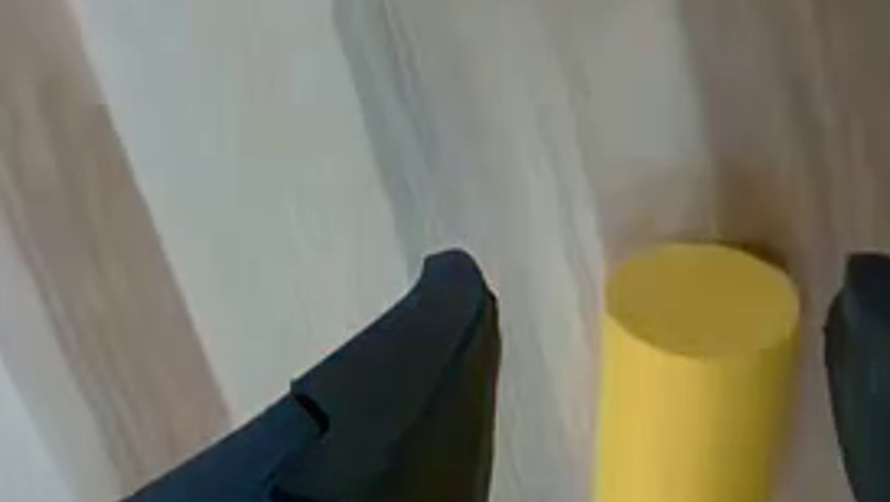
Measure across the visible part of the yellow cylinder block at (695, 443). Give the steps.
Actual span ≈ 2.8 cm
Edges: (598, 438), (784, 448)
Span in pixels = sqrt((784 - 598)^2 + (448 - 438)^2) = 186 px
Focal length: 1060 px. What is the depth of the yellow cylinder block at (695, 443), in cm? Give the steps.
Distance from the camera = focal length * actual span / span in pixels = 1060 * 2.8 / 186 = 16.0 cm
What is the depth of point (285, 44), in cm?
16.2
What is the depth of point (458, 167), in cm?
16.8
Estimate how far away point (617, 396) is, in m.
0.154
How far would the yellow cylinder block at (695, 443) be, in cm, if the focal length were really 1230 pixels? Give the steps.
Distance from the camera = focal length * actual span / span in pixels = 1230 * 2.8 / 186 = 18.5 cm
